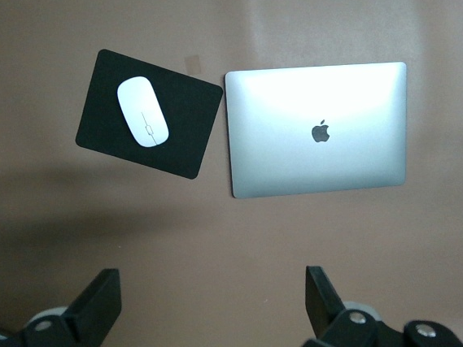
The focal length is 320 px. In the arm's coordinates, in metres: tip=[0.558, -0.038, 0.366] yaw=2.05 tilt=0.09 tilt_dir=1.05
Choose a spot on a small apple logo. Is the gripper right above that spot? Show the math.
Small apple logo: pixel (319, 132)
Spot straight below the gripper: (218, 157)
Gap right in the picture ≈ 0.170 m
Gap up in the picture ≈ 0.039 m
Picture right, in the arm's axes = (cos(yaw), sin(yaw)) = (cos(2.05), sin(2.05)) = (-0.461, 0.887)
Picture up, in the arm's axes = (-sin(yaw), cos(yaw)) = (-0.887, -0.461)
Move = gap right × picture right + gap up × picture up = 0.170 × (-0.461, 0.887) + 0.039 × (-0.887, -0.461) = (-0.113, 0.133) m
Goal = tip + move = (0.558, -0.038) + (-0.113, 0.133) = (0.445, 0.095) m
Distance to move = √((-0.113)² + 0.133²) = 0.175 m
Lined up (within 0.02 m)? 0.175 ≥ 0.02, so no
